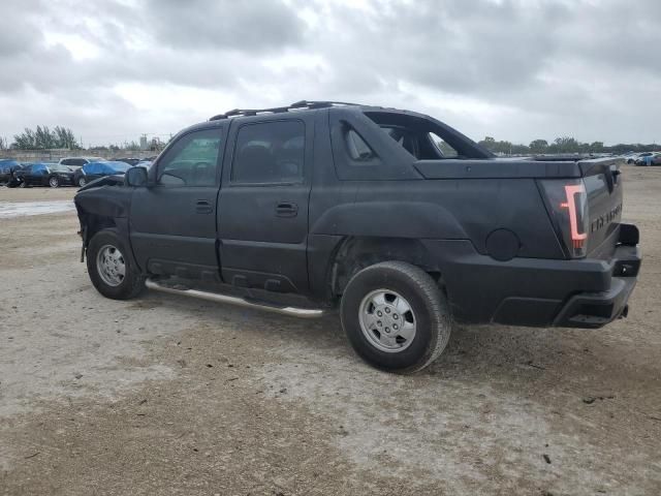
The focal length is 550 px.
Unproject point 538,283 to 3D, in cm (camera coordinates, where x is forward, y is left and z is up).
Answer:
(328, -124, -21)

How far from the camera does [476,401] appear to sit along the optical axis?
11.2 feet

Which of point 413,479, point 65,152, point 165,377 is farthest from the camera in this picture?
point 65,152

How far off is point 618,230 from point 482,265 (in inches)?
63.2

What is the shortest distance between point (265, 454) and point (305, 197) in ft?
6.48

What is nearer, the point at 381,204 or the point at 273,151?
the point at 381,204

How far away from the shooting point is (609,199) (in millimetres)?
3906

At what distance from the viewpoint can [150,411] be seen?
3275 mm

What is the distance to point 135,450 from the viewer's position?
2.85 metres

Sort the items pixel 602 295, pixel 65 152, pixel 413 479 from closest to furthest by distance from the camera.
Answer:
1. pixel 413 479
2. pixel 602 295
3. pixel 65 152

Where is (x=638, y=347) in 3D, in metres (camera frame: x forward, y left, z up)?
(4.25, -2.39, -0.77)

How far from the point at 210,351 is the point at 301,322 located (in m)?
1.03

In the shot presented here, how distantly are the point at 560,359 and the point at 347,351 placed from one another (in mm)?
1590

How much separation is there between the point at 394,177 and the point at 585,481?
213 cm

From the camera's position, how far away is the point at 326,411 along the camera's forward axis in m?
3.28

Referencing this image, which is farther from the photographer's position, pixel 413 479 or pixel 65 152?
pixel 65 152

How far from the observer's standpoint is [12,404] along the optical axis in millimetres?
3383

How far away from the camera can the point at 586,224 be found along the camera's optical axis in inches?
127

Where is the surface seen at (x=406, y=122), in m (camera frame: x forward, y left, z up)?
(4.97, -0.69, 1.14)

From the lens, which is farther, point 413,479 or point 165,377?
point 165,377

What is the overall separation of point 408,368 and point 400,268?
0.68 m

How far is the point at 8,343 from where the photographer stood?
450cm

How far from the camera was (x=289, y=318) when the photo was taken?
5.18 metres
